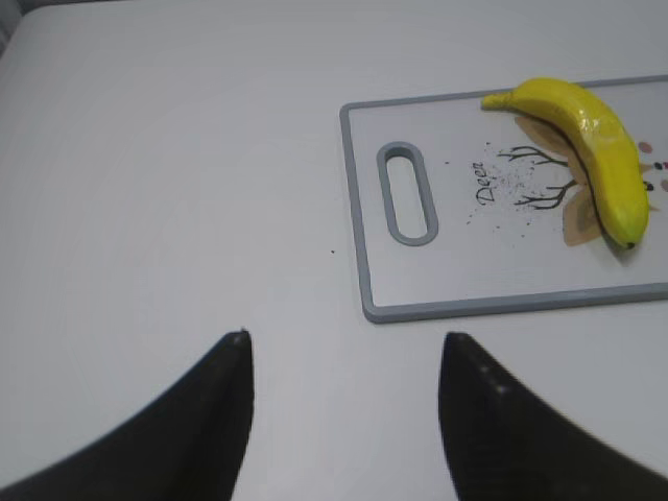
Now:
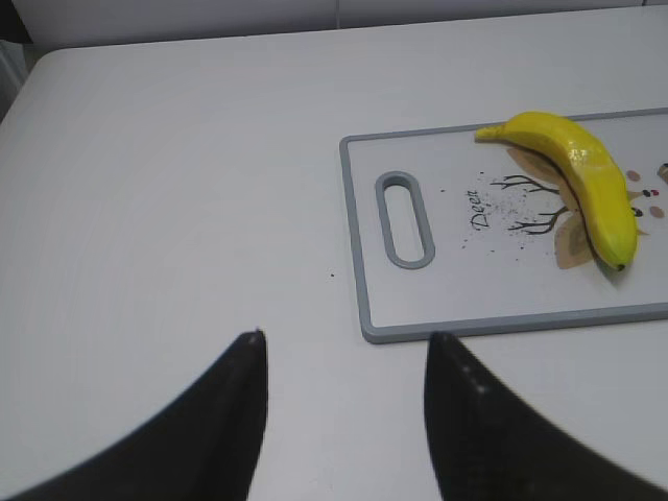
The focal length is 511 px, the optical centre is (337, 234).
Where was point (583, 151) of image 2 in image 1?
[595, 121]
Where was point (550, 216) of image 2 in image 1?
[558, 190]
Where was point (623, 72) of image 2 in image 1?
[637, 34]
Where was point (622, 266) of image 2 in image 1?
[632, 244]
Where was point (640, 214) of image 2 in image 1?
[651, 188]
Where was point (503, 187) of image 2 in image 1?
[510, 159]
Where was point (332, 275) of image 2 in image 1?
[332, 251]
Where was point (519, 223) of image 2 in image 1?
[526, 198]
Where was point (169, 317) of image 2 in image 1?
[166, 295]
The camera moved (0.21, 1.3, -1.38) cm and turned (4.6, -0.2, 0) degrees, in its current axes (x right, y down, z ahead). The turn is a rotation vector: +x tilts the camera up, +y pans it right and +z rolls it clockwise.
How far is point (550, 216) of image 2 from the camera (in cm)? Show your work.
Match in image 1: (558, 190)
Lens distortion: small
Without the rotation = (558, 190) rotated by (-4.6, 0.2, 0) degrees = (559, 231)
Shift in y = 231 − 216 = 15 px
Pixels from centre = 231 − 234 = -3 px
Depth = (focal length × move down − pixels from centre × move ahead) ÷ shift = (511 × 1.3 − (-3) × (-1.38)) ÷ 15 = (664.3 − 4.14) ÷ 15 = 660.16 ÷ 15 = 44.0 cm
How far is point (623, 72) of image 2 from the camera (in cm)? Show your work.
Match in image 1: (637, 34)
Lens distortion: small
Without the rotation = (637, 34) rotated by (-4.6, 0.2, 0) degrees = (631, 80)
Shift in x = 631 − 623 = 8 px, too small to triangulate
Depth ≈ 56.6 cm
